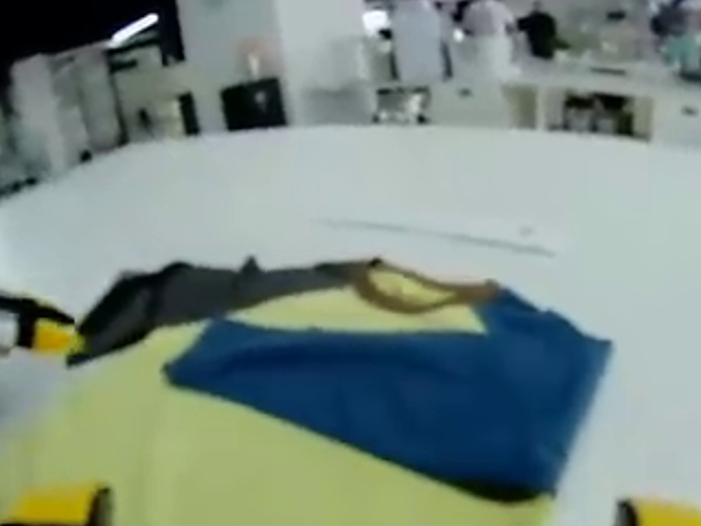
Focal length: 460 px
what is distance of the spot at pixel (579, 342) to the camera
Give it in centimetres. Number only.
29.0
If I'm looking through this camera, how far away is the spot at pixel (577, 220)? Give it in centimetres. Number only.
48.2
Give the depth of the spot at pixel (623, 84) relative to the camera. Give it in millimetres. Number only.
1889
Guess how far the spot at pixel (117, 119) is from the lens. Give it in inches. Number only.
223.0
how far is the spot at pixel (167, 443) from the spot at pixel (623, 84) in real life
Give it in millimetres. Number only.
2422
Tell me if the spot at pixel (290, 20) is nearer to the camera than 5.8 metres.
yep
